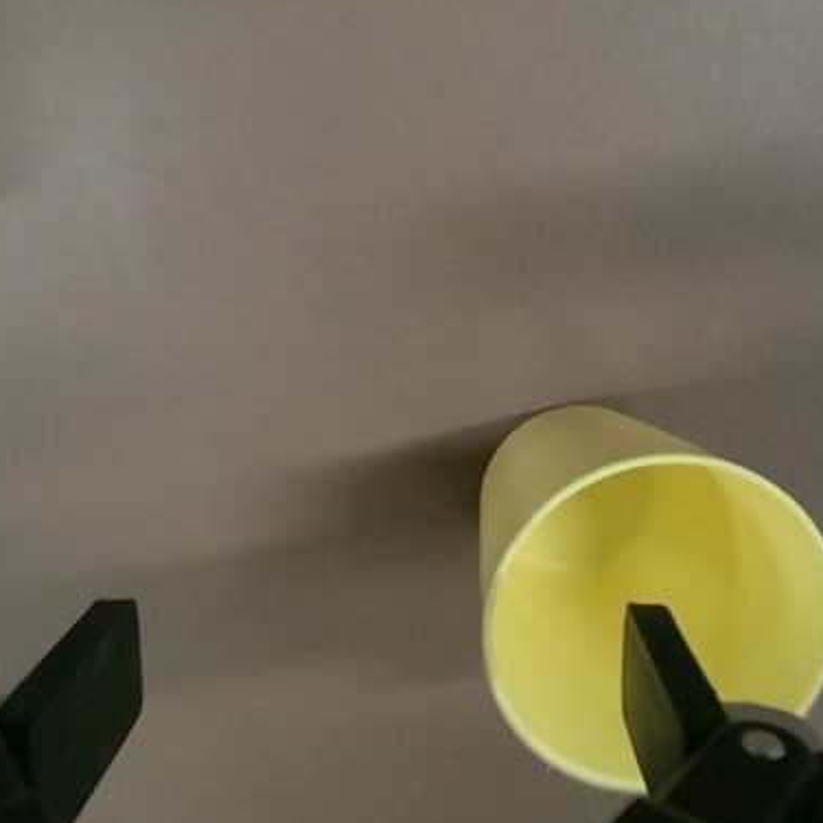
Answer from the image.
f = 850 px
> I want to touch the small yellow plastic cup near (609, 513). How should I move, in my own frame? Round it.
6 cm right, 0 cm up and 9 cm forward
